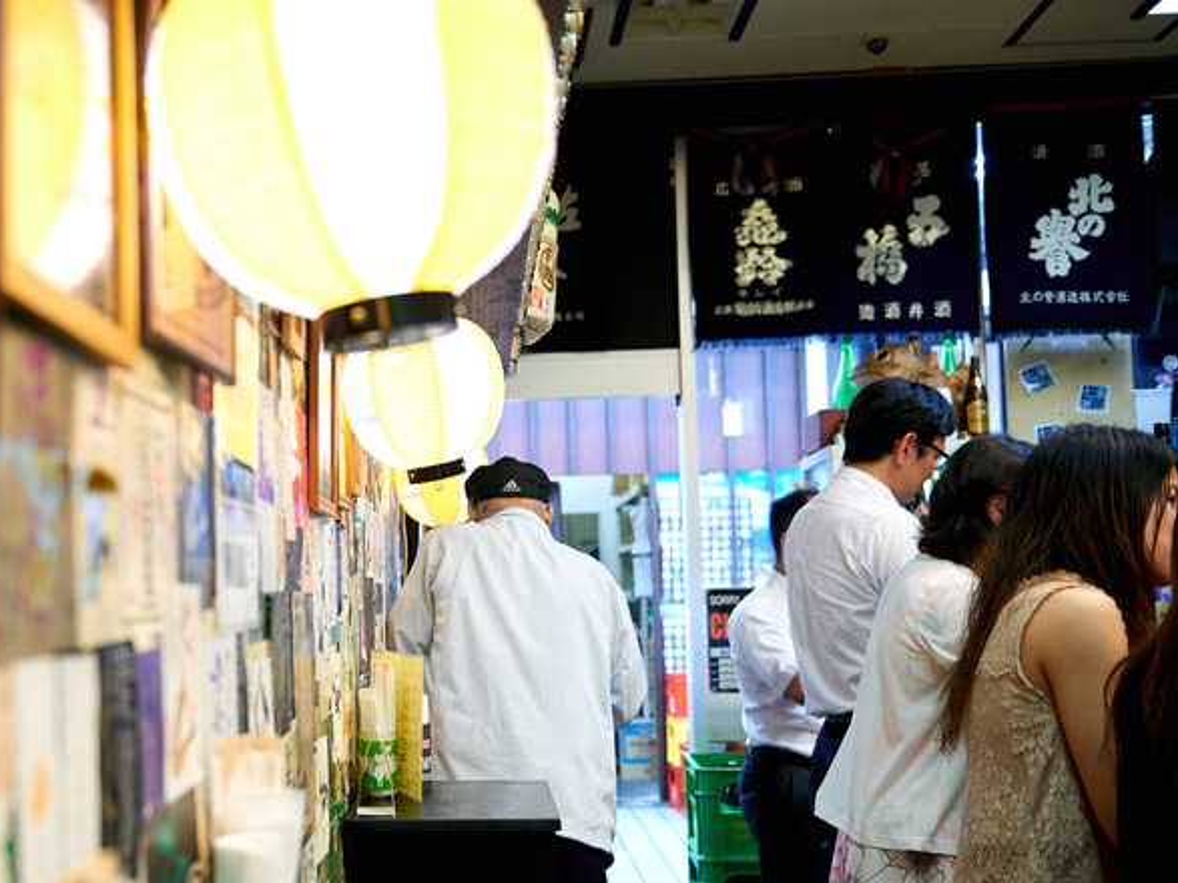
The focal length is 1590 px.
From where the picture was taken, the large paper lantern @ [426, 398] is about 310 cm away.
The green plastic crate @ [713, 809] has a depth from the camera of 440 cm.
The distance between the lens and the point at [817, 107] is 581 cm.
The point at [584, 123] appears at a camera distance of 593 cm.
